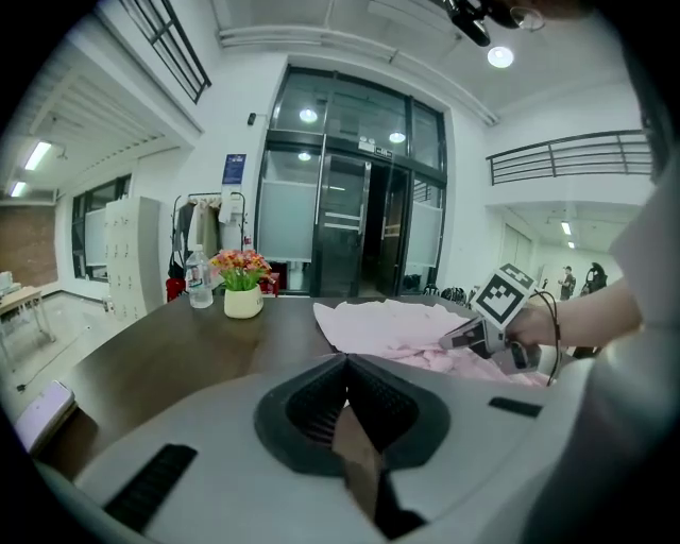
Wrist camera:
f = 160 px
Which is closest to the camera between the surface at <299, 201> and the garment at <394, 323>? The garment at <394, 323>, by the look of it.
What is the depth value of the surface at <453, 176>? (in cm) 261.1 cm.
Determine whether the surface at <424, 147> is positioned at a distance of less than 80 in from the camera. No.
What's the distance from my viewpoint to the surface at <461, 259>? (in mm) Around 2945 mm.
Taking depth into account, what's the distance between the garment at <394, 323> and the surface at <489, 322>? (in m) About 0.281 m apart.
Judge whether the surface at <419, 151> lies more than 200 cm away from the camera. Yes.
